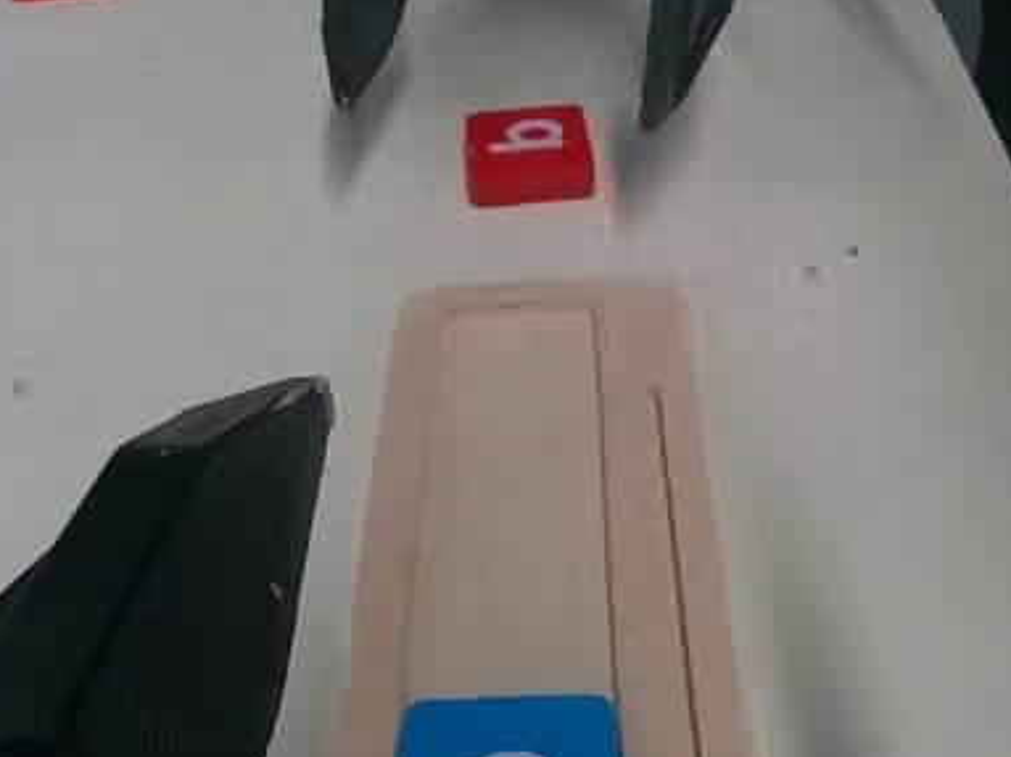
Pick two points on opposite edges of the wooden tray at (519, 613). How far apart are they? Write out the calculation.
True span ≈ 6.0 cm
Opposite edges: (355, 613), (727, 613)
Span in pixels = 727 - 355 = 372 px
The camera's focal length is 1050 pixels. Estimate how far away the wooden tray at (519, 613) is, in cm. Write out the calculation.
Depth = focal length × true span / span in pixels = 1050 × 6.0 / 372 = 16.9 cm
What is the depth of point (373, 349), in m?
0.221
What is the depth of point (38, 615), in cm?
6.3
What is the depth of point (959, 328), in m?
0.222
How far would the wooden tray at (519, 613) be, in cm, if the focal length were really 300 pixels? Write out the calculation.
Depth = focal length × true span / span in pixels = 300 × 6.0 / 372 = 4.8 cm
